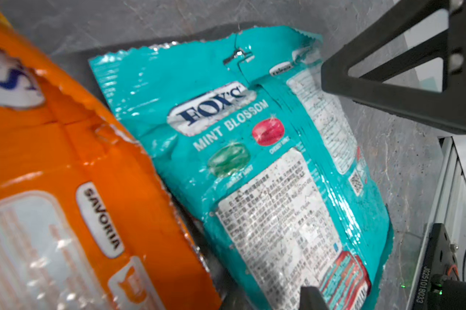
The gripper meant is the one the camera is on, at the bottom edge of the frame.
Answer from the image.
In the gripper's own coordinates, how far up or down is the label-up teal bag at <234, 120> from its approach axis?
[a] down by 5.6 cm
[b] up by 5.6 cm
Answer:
b
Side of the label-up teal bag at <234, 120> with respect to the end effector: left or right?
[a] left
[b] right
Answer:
a
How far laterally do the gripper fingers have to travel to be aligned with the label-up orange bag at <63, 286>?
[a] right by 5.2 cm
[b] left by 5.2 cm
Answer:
b
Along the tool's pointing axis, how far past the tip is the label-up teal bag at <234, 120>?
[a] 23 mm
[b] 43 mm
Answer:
b
